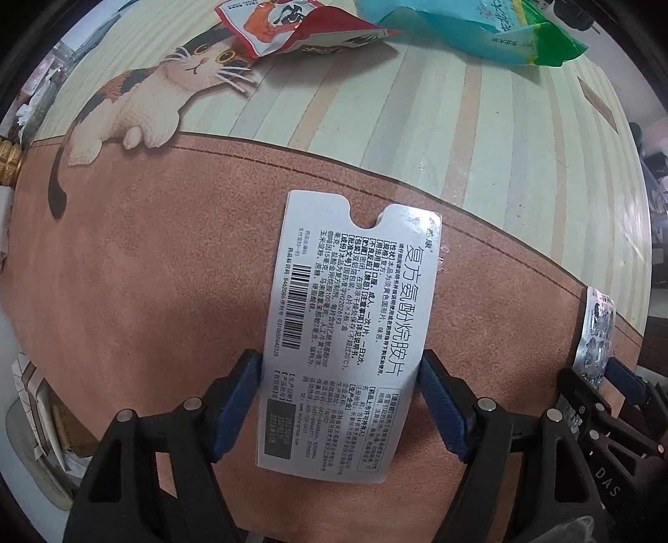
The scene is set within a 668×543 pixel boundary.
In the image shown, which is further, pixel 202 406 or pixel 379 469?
pixel 379 469

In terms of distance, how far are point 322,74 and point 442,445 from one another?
0.235 metres

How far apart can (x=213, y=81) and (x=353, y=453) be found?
248 mm

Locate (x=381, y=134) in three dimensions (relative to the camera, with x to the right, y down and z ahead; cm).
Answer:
(2.4, -7.8, 12.0)

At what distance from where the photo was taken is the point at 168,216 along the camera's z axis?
121 mm

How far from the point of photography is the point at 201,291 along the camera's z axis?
0.120 metres

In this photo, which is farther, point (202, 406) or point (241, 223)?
point (241, 223)

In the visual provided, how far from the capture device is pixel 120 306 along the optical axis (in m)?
0.121

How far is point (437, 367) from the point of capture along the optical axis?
0.321 ft

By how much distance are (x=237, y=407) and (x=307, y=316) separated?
0.050 m

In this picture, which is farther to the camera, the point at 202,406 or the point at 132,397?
the point at 132,397

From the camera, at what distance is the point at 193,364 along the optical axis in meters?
0.120

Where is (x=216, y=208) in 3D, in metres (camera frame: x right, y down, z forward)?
(-0.063, -0.038, 0.121)

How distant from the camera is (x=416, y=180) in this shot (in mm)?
119

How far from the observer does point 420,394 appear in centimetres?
11.6

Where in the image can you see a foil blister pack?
(597,330)

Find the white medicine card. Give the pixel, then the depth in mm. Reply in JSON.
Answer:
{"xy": [348, 333], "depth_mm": 112}

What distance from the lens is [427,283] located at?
0.112 m

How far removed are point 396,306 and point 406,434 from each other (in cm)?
7.2
